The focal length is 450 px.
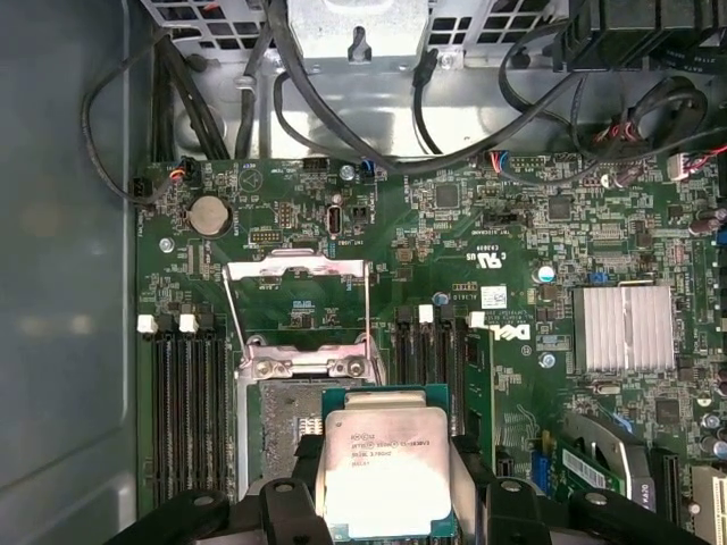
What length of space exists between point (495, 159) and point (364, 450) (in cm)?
14.6

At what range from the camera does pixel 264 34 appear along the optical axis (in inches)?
8.88

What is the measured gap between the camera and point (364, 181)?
0.234 m

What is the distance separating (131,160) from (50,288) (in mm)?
87

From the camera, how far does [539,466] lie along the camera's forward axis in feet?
0.723

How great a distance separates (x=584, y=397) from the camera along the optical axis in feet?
0.750

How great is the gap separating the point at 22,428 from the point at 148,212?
11.7 cm

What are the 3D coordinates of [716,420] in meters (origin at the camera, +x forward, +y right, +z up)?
(0.226, 0.180, -0.073)

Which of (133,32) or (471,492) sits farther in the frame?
(133,32)

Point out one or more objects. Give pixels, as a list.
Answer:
- cpu cover (320, 266)

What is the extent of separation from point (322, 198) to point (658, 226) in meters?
0.175

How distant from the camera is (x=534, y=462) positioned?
8.83 inches

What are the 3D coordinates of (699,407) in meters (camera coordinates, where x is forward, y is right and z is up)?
(0.228, 0.173, -0.066)

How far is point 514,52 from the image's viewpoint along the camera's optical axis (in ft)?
0.804

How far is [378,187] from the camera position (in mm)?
234

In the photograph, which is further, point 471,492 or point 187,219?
point 187,219

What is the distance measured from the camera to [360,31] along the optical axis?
15.5 cm

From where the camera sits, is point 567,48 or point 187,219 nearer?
point 567,48
